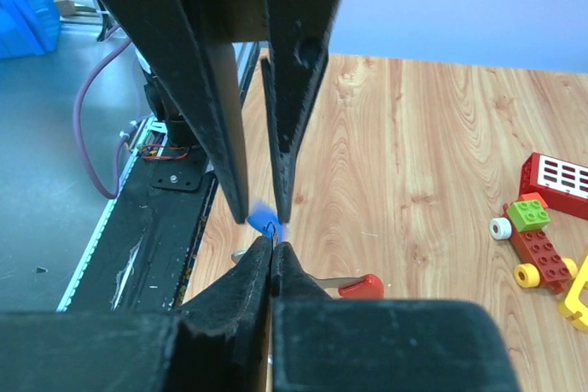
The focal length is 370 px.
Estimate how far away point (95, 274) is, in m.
0.439
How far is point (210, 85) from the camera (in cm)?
11.0
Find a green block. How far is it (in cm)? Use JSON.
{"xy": [526, 213], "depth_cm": 43.6}
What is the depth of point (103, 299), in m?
0.422
